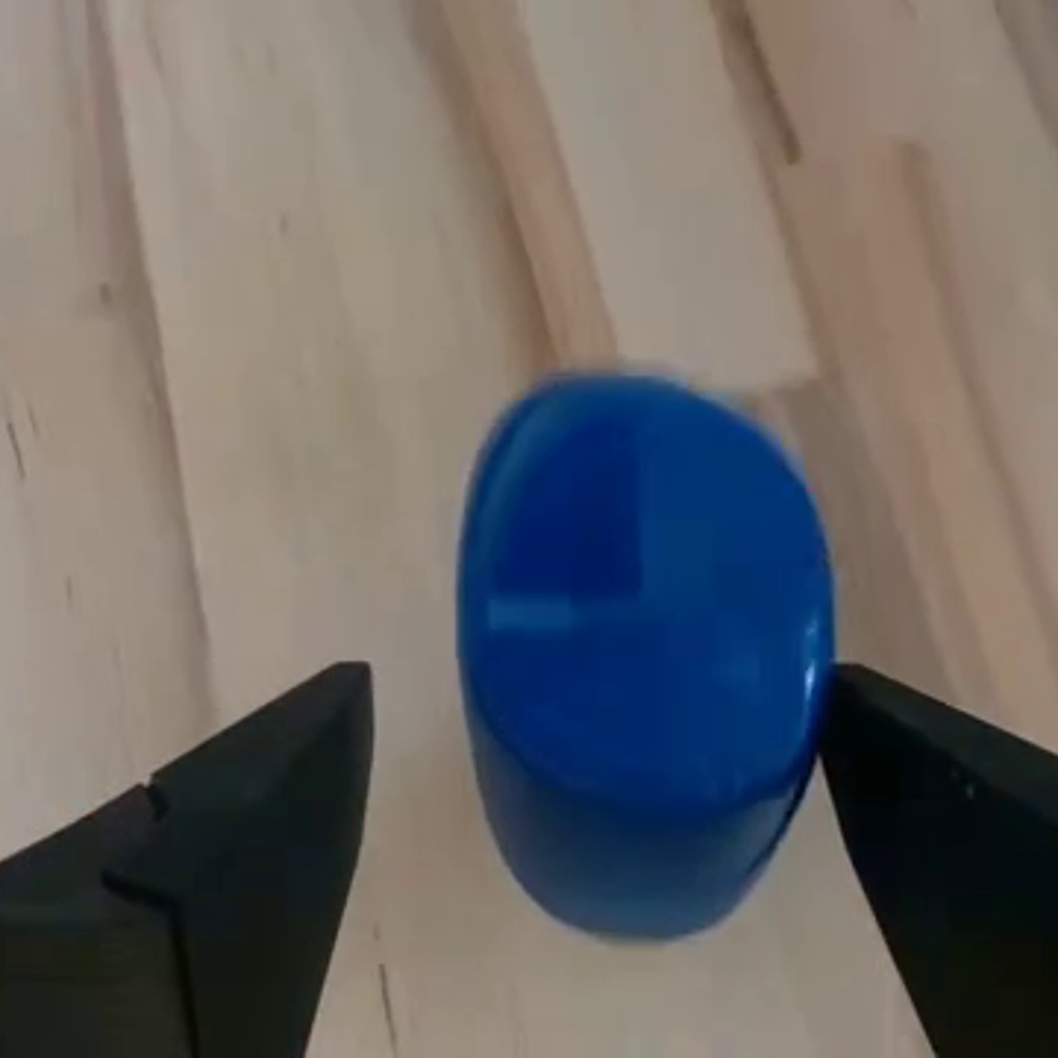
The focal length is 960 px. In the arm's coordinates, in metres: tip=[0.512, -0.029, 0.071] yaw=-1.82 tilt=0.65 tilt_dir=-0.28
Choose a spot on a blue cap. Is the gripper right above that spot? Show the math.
Blue cap: pixel (645, 556)
Where the gripper would land: (613, 696)
Error right in the image ~ 0.001 m
Error up in the image ~ 0.012 m
Image right, in the arm's axes = (cos(yaw), sin(yaw)) = (cos(-1.82), sin(-1.82)) = (-0.247, -0.969)
Image up, in the arm's axes = (-sin(yaw), cos(yaw)) = (0.969, -0.247)
Move = error right * image right + error up * image up = 0.001 * (-0.247, -0.969) + 0.012 * (0.969, -0.247) = (0.011, -0.004) m
New position = tip + move = (0.512, -0.029) + (0.011, -0.004) = (0.523, -0.033) m
Distance to move = sqrt(0.011**2 + (-0.004)**2) = 0.012 m
Lined up (within 0.02 m)? 0.012 < 0.02, so yes
